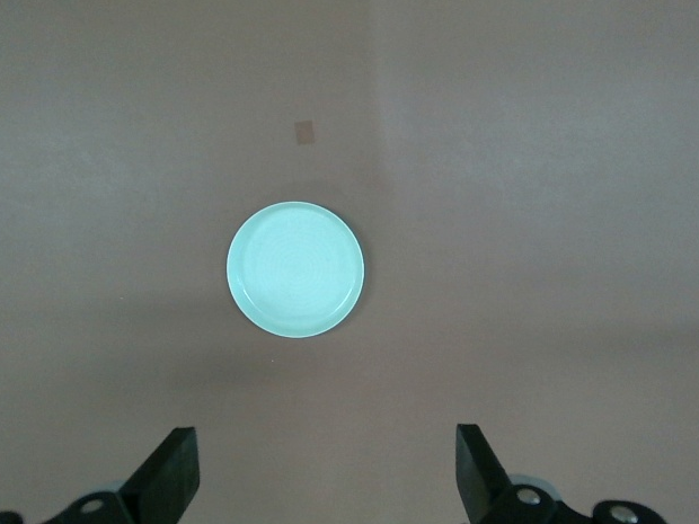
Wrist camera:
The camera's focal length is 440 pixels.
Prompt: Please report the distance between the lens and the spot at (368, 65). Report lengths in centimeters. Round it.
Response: 57 centimeters

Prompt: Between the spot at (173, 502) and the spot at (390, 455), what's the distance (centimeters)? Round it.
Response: 55 centimeters

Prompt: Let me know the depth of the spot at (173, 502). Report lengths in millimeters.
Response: 130 millimeters

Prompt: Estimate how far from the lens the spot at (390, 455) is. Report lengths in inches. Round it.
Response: 25 inches

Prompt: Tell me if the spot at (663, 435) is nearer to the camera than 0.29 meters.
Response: No

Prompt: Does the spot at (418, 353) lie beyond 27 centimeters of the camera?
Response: Yes

